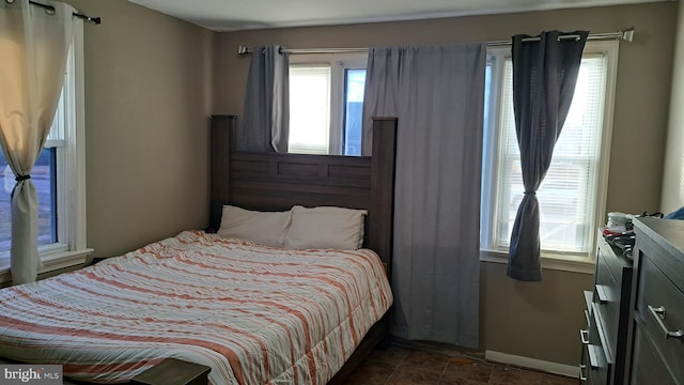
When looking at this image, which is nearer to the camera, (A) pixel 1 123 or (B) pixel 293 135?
(A) pixel 1 123

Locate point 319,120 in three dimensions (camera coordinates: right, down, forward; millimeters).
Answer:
(-182, -572, 3939)

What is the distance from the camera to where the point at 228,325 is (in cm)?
211

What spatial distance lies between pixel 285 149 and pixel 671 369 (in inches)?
129

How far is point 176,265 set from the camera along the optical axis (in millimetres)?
3096

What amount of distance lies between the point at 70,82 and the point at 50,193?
66cm

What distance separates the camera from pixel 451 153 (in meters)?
3.48

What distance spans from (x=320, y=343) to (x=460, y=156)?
1.69m

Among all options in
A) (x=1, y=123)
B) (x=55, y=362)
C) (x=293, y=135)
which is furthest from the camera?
(x=293, y=135)

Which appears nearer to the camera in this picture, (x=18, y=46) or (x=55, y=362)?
(x=55, y=362)

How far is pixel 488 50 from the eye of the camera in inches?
135

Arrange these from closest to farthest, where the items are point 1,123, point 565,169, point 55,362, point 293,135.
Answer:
point 55,362, point 1,123, point 565,169, point 293,135

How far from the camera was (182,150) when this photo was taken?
389 cm

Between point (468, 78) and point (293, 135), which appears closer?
point (468, 78)

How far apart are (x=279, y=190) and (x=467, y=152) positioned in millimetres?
1502

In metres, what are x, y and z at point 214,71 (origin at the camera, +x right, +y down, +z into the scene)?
(-1.07, -1.02, 4.18)

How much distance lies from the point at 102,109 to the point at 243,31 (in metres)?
1.42

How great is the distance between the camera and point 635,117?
3.11 meters

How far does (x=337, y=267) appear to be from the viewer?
10.2 feet

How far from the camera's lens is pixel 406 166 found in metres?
3.60

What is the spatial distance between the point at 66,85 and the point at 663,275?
305 cm

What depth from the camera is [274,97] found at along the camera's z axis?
3.89m

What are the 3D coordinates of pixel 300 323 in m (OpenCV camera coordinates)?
(-0.19, 0.61, 2.31)
